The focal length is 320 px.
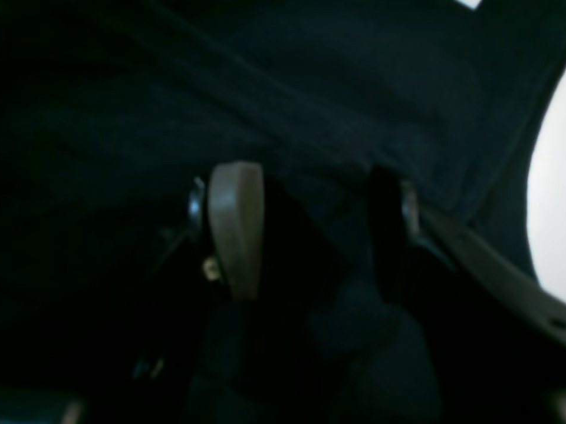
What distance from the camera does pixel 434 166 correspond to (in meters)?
0.115

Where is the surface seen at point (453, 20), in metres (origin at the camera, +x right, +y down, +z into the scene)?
(0.063, -0.071, 0.113)

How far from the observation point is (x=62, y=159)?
0.116 m

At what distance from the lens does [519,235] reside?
12.4 centimetres

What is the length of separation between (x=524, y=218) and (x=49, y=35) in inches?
7.25

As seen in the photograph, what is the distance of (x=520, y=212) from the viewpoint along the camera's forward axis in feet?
0.399

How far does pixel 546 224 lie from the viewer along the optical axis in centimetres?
12.8

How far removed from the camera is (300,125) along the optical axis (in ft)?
0.376

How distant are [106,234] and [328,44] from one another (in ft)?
0.335

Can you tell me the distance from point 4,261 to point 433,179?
15.3cm

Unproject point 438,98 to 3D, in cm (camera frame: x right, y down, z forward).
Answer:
(5.7, -4.2, 11.4)

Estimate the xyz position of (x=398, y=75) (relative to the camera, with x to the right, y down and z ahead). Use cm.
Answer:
(4.2, -4.9, 11.3)

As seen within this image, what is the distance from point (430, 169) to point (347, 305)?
0.059 m

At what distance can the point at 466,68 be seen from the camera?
11.4 centimetres

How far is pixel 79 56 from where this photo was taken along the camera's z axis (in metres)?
0.113

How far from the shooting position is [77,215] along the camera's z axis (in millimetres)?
118

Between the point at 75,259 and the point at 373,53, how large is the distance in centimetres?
12.7
